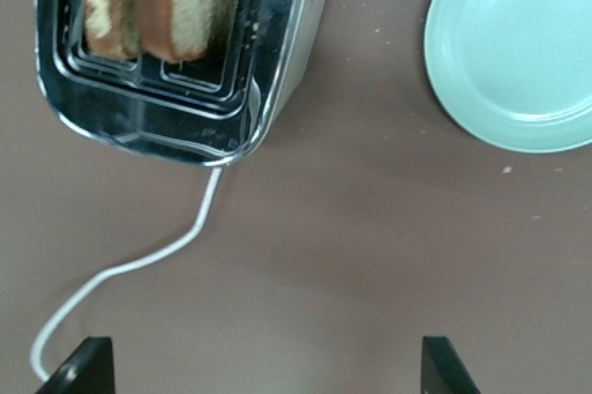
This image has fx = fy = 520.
1. To get the toaster over to the mint-green plate at column 557, row 19, would it have to go right or left in the image?
right
2. Which vertical direction in the frame gets the mint-green plate at column 557, row 19 over to the toaster?
down
3. Would the fingertips stop short of the mint-green plate at column 557, row 19 with the gripper advancing 60 centimeters?
nope
4. Does a forward translation of 20 centimeters leave the gripper's fingertips short of the point level with the toaster?
nope
